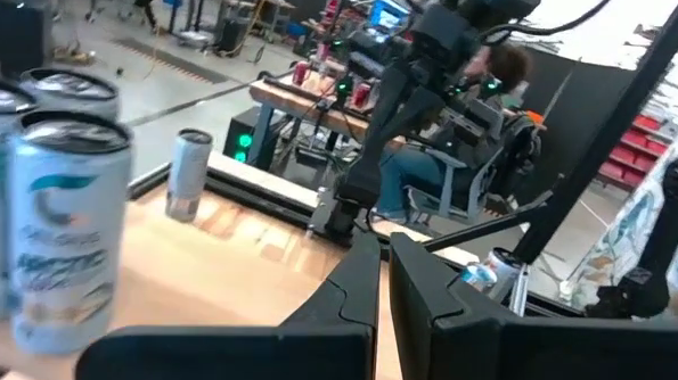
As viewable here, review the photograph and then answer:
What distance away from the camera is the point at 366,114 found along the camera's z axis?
1.923 metres

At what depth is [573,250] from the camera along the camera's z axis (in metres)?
3.513

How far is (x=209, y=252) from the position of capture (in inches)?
15.63

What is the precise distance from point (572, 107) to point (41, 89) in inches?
173.72

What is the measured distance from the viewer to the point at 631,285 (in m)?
0.720

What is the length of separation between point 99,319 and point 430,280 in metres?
0.269

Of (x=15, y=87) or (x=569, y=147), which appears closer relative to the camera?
(x=15, y=87)

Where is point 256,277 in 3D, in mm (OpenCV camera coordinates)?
(-86, 92, 390)

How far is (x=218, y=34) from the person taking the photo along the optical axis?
5.348 m

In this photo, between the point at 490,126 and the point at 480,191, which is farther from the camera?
the point at 480,191

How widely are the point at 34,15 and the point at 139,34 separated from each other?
2.649m

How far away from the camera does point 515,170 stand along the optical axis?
7.153 feet

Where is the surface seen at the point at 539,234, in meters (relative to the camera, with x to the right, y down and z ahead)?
(0.384, 0.086, 0.696)

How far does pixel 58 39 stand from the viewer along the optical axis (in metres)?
3.572

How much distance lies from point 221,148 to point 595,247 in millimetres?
3009

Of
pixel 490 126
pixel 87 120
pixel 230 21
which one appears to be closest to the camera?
pixel 87 120

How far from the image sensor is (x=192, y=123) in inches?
126.09

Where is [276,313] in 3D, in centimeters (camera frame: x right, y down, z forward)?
(-6.0, 11.9, 35.5)

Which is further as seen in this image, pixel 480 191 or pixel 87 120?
pixel 480 191

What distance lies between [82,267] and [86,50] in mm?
4638

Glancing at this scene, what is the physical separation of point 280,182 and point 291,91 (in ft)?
3.588

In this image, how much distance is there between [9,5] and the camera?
264.4 centimetres

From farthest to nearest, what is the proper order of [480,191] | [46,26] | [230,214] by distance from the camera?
[46,26] > [480,191] > [230,214]
